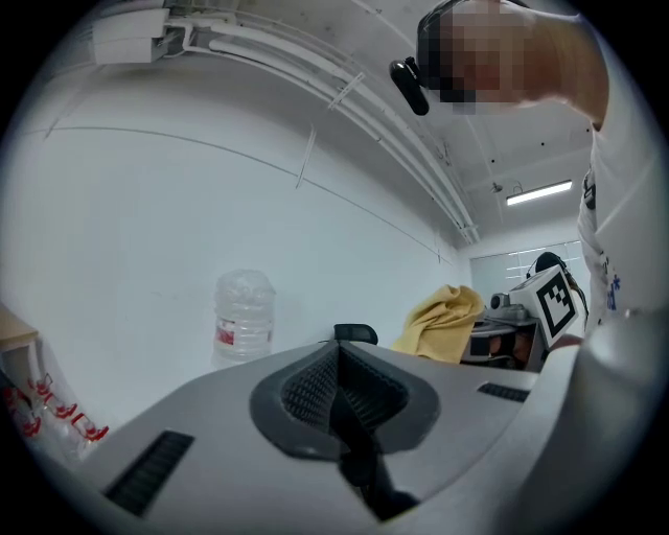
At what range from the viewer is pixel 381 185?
167.3cm

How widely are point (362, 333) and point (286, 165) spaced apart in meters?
1.305

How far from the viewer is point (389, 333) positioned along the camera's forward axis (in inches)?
55.65

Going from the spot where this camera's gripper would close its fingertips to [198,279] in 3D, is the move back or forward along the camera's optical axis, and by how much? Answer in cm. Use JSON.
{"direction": "forward", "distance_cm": 53.1}

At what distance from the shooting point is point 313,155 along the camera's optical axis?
1160 mm

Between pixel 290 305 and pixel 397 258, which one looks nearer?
pixel 290 305

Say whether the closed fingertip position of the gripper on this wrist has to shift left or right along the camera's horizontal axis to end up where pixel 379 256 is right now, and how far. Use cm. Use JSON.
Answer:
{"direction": "right", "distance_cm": 40.6}

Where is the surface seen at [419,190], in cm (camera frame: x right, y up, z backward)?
(142.1, 127.8, -237.2)

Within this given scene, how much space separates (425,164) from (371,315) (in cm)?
172.1

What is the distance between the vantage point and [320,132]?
1244mm

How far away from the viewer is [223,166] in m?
0.750

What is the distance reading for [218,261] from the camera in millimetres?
714

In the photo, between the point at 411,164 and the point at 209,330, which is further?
the point at 411,164

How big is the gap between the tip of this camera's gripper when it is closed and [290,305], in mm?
872

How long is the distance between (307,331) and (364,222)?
1.035 meters

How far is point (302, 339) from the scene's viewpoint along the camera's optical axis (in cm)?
92.1

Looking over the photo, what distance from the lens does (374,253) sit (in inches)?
56.19

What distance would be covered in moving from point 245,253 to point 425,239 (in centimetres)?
237.5

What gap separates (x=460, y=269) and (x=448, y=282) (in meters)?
0.983

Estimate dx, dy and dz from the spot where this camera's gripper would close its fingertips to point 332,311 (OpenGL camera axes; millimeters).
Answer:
(-34, -276, -972)

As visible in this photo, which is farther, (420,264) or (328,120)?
(420,264)

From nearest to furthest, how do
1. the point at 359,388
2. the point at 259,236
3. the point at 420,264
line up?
1. the point at 359,388
2. the point at 259,236
3. the point at 420,264

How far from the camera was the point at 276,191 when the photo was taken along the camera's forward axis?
37.28 inches

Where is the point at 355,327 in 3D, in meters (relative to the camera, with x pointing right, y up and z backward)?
(0.133, -0.430, -1.035)

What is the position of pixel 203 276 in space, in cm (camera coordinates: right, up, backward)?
(-67.4, -5.7, -65.9)

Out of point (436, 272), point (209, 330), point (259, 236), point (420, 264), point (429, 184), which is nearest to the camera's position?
point (209, 330)

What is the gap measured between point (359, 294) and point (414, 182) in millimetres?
2214
